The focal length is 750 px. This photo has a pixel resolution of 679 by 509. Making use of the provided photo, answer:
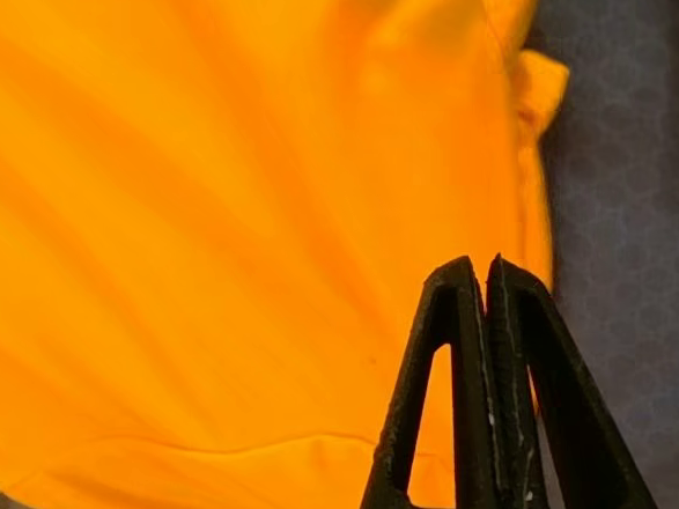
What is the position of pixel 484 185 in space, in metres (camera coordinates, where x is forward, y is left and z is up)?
(0.172, -0.034, 0.016)

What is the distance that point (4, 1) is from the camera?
0.656 feet

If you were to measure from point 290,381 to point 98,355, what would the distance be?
0.054 meters

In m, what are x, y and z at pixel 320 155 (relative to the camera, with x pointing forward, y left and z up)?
(0.183, 0.004, 0.024)

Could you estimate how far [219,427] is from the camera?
221 millimetres

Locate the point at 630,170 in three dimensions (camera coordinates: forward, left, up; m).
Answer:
(0.170, -0.068, 0.020)

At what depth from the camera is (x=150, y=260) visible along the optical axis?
20.9cm

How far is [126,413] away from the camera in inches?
8.80

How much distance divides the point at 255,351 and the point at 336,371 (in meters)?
0.024

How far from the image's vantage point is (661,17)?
158 millimetres

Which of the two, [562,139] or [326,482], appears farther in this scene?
[326,482]

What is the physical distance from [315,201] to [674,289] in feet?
0.296

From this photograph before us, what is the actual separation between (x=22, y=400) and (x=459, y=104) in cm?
16.3

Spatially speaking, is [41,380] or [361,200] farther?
[41,380]

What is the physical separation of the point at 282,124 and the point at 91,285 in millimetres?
72

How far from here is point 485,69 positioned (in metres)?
0.164

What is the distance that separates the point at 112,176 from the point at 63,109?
0.020 metres

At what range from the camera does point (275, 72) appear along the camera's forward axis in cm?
17.3

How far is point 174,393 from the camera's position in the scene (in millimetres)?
219

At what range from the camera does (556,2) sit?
0.542ft
